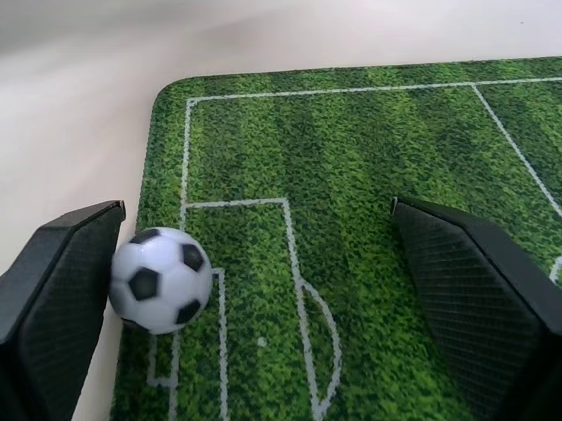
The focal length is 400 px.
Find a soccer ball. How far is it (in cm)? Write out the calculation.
Location: (162, 271)
Endpoints: (161, 228), (161, 333)
Size in pixels = 333 - 228 = 105 px
True size ≈ 2.3 cm
Depth = focal length * true size / size in pixels = 400 * 2.3 / 105 = 8.8 cm
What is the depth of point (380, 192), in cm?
11.5
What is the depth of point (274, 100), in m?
0.142
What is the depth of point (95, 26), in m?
0.185
